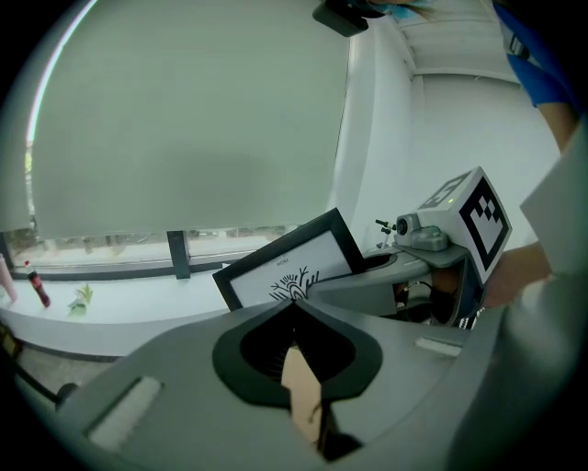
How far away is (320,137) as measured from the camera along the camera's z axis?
75.3 cm

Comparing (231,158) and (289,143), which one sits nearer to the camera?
(231,158)

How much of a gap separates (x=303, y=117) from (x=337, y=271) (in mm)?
854

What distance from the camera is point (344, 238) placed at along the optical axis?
0.119 m

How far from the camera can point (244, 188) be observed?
2.042 ft

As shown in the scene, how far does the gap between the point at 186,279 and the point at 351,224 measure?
1.060 metres

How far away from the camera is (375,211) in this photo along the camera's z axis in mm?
1079

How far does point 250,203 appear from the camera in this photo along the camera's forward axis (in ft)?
2.179

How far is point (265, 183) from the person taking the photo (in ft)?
2.207

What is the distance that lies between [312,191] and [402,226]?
2.570 feet

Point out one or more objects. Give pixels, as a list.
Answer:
- red bottle (38,287)

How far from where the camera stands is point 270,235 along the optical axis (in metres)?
1.035

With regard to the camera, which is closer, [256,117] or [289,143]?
[256,117]

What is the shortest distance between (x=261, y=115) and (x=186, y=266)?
0.828 metres

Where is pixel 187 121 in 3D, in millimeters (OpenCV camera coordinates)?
(-418, -431, 378)

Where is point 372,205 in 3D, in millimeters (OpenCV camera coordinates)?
(623, -206, 1012)

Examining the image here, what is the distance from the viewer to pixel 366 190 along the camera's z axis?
0.877 metres

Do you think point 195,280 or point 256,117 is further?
point 195,280
